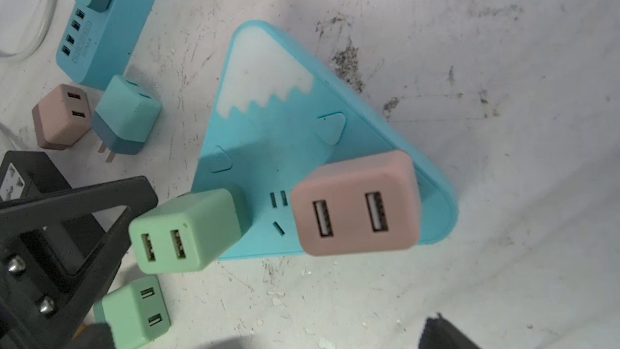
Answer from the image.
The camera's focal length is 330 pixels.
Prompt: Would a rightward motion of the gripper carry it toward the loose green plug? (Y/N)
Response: N

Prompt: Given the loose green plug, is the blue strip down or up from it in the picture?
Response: up

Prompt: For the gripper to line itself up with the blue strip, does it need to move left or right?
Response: left

